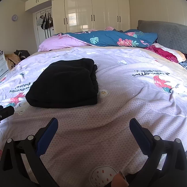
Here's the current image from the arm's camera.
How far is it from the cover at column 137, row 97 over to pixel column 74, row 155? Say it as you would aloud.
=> seven inches
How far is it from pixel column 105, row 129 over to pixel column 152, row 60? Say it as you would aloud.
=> twenty-one inches
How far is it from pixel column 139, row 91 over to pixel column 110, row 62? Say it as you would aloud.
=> ten inches
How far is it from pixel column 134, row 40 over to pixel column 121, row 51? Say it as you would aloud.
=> twenty inches
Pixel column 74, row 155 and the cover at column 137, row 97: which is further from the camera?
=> the cover at column 137, row 97
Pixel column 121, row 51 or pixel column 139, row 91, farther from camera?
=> pixel column 121, row 51
